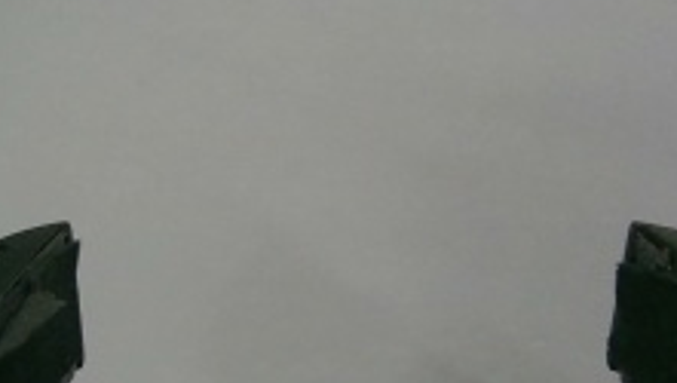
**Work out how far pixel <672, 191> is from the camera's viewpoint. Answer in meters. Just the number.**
0.167

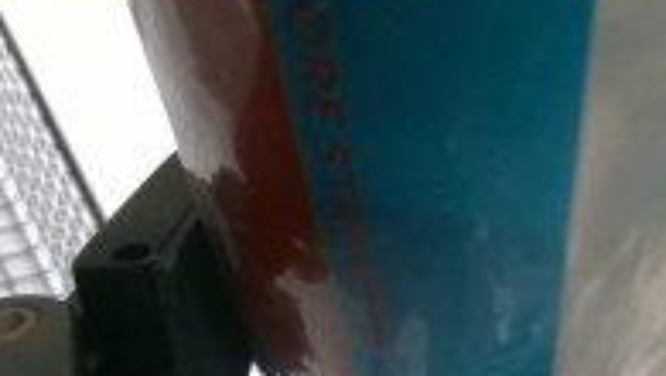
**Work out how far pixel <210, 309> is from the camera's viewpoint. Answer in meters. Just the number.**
0.088

